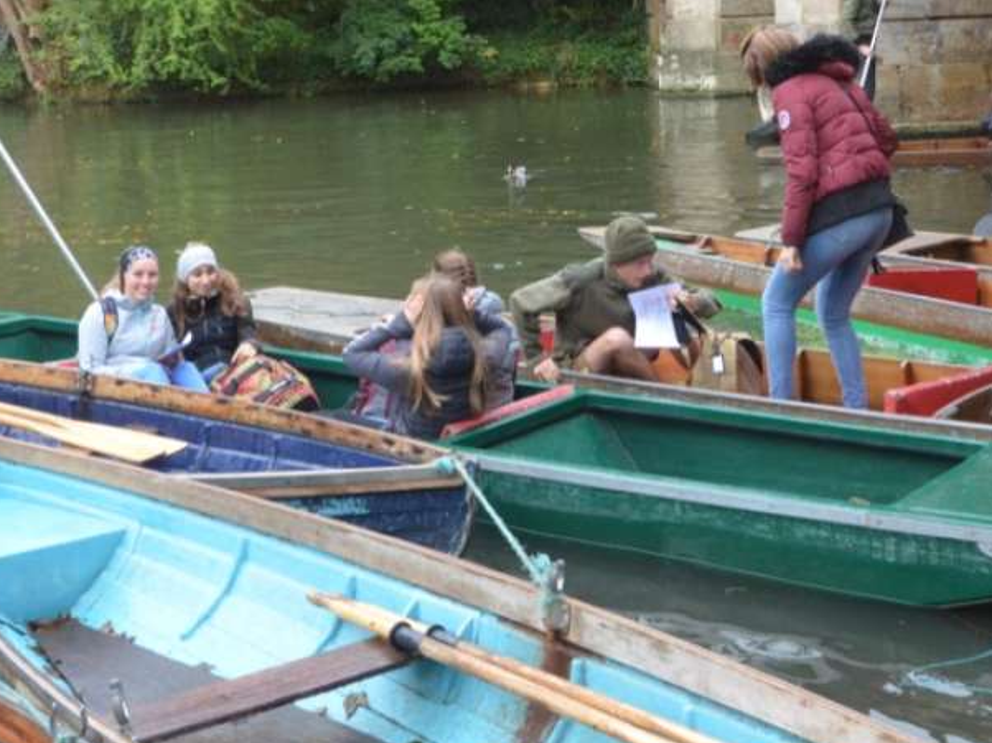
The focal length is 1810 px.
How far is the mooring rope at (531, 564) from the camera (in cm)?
371.7
